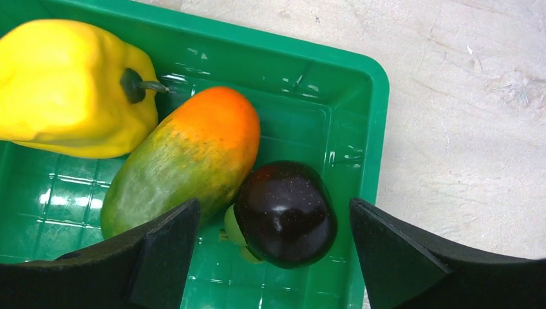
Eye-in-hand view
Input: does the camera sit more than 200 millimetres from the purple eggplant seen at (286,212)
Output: No.
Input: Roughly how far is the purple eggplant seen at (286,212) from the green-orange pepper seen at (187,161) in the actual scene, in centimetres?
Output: Roughly 6.0 centimetres.
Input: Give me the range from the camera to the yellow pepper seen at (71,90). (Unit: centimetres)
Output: Roughly 12.9 centimetres.
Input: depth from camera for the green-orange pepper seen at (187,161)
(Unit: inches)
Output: Roughly 5.8 inches.
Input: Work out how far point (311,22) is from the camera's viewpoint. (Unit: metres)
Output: Roughly 0.231 metres.
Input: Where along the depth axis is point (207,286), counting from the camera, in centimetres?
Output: Roughly 19.5 centimetres.
